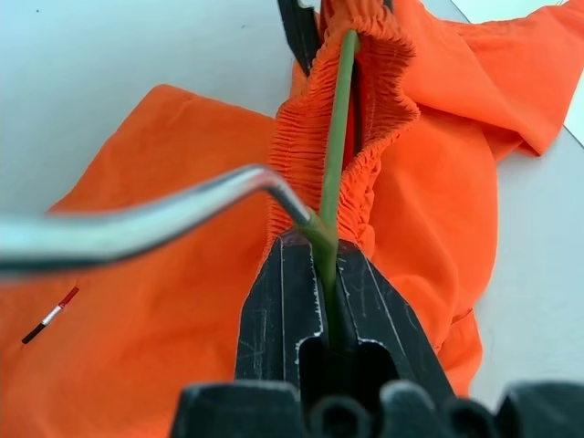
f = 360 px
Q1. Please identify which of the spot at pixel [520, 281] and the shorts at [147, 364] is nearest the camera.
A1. the shorts at [147, 364]

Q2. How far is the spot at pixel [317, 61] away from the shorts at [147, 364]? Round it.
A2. Somewhere around 15 cm.

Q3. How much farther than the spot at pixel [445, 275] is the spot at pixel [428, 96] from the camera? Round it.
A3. Around 4 cm, I think.

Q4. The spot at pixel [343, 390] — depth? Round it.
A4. 6 cm from the camera.

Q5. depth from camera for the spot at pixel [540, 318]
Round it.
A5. It's about 20 cm away.

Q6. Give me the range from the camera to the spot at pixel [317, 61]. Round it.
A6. 12 cm or so.

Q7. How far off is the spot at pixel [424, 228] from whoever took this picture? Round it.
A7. Depth: 18 cm.

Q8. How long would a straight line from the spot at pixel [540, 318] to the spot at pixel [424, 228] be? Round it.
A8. My estimate is 9 cm.

